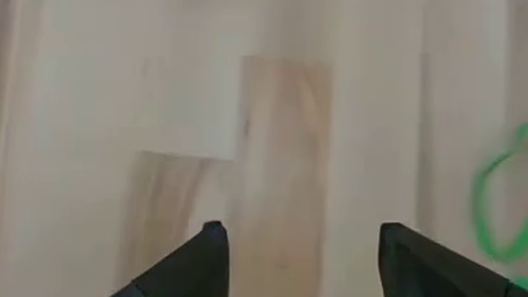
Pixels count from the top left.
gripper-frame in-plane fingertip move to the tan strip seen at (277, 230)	0.4 centimetres left; 4.5 centimetres down
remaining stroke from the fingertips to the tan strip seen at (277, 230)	8.8 centimetres
